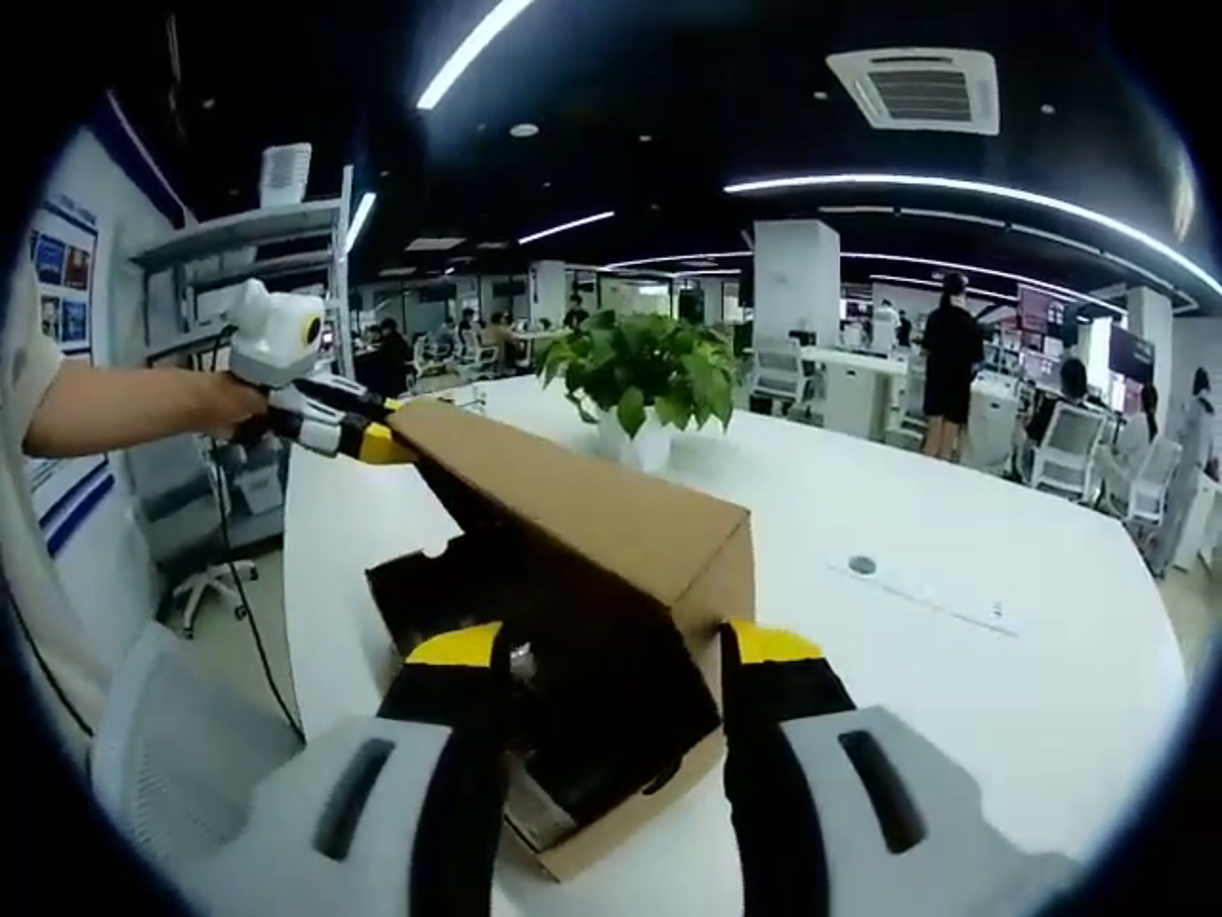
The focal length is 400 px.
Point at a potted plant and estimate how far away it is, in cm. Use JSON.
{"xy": [655, 373], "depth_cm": 66.1}
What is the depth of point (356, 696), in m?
0.258
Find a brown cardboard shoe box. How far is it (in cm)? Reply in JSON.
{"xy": [520, 564], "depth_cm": 37.9}
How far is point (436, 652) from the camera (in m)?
0.085
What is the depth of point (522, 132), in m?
2.685
